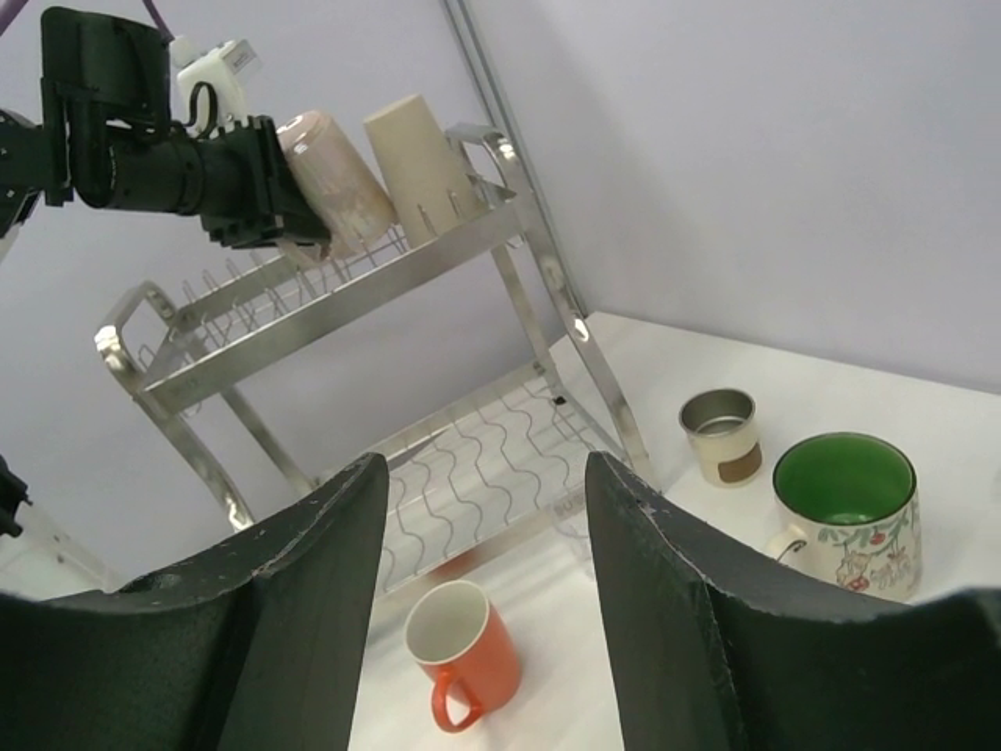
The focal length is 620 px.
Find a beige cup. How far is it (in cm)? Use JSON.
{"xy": [429, 186], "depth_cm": 56.1}
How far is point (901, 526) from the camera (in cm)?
44.7
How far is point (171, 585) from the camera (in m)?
0.071
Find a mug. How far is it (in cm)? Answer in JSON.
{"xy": [846, 485], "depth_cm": 53.3}
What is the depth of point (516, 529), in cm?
63.6
